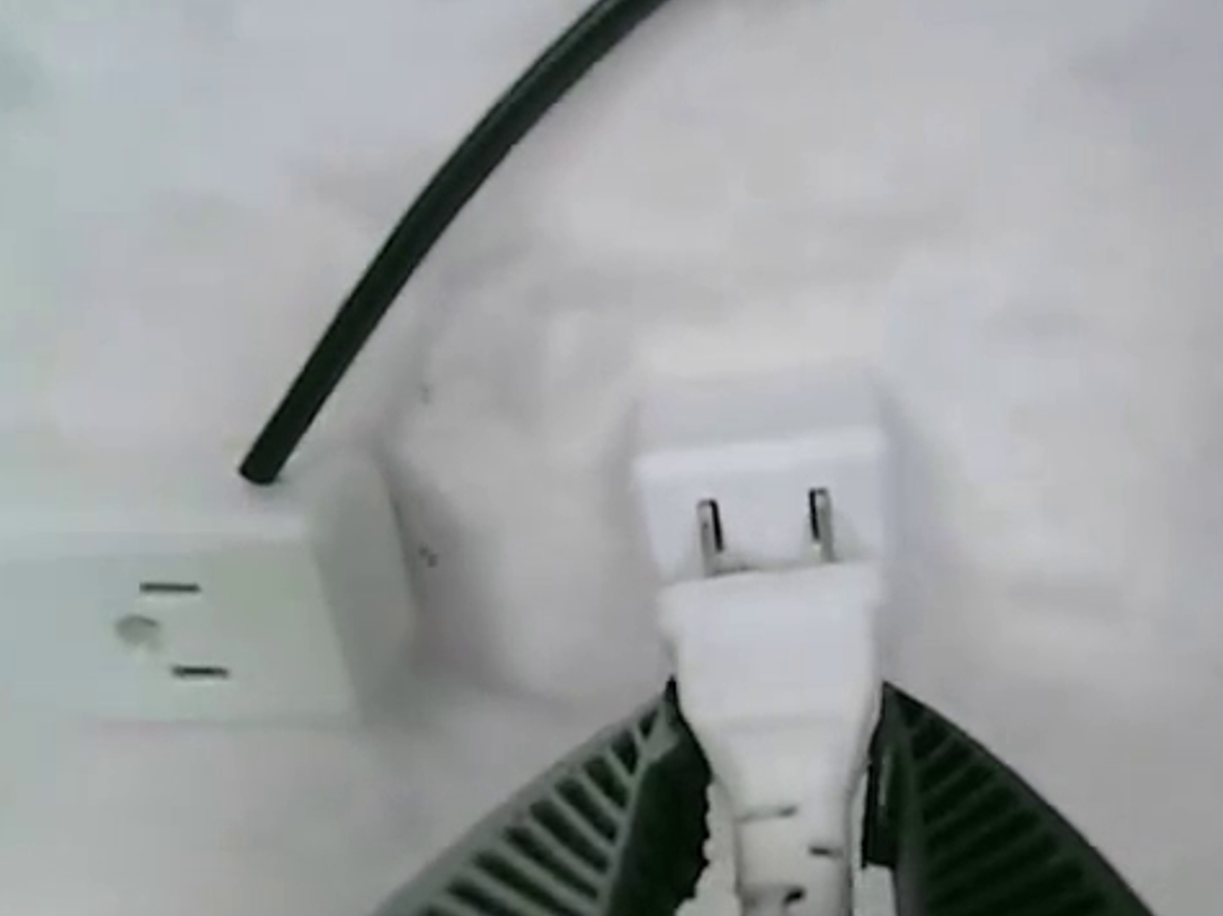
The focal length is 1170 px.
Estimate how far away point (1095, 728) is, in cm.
15.0
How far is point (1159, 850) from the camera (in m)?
0.159
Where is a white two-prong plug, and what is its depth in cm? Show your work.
Pixel: (790, 669)
Endpoints: (679, 693), (877, 674)
Size in the image = √((877 - 679)² + (693 - 674)²) = 199 px
Real size ≈ 2.0 cm
Depth = focal length · real size / size in the image = 1170 · 2.0 / 199 = 11.8 cm
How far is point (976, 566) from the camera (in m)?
0.143
